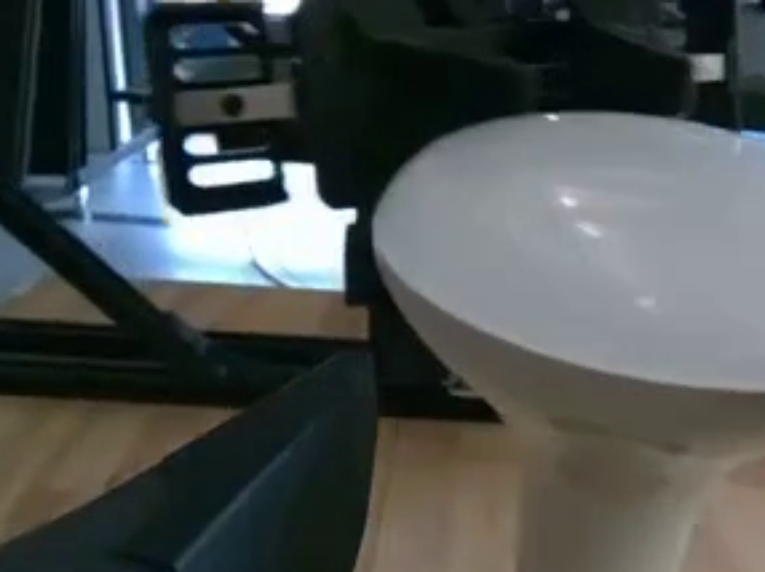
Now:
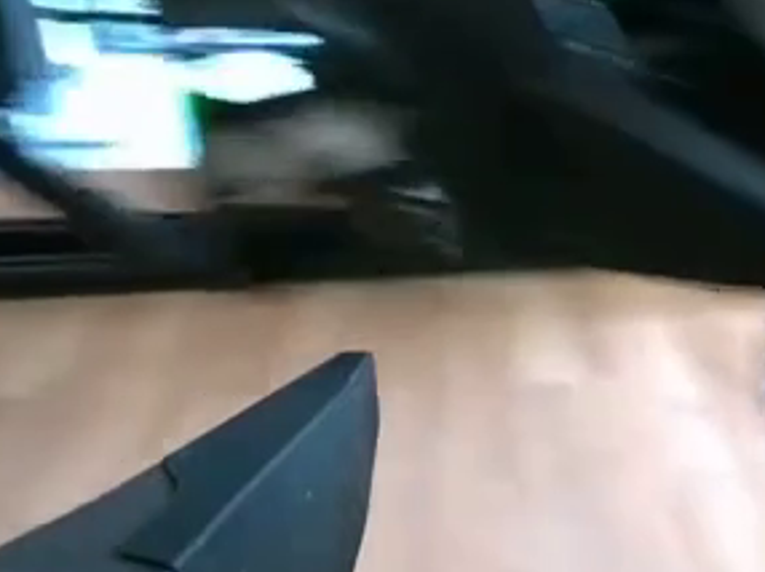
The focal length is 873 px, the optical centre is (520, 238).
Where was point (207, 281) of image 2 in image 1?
[250, 402]
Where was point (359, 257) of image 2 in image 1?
[387, 395]
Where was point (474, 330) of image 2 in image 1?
[481, 476]
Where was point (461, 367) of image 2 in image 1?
[466, 511]
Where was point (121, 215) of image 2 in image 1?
[185, 334]
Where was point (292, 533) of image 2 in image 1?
on the gripper
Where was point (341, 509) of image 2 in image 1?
on the gripper
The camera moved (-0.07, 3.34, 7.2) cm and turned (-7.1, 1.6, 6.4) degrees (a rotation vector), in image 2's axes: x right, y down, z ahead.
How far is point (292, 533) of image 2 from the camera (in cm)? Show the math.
Same point in image 1: it moves with the camera, so can't triangulate
Depth by eye ≈ 7.8 cm
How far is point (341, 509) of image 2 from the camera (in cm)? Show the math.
Same point in image 1: it moves with the camera, so can't triangulate
Depth by eye ≈ 9.1 cm
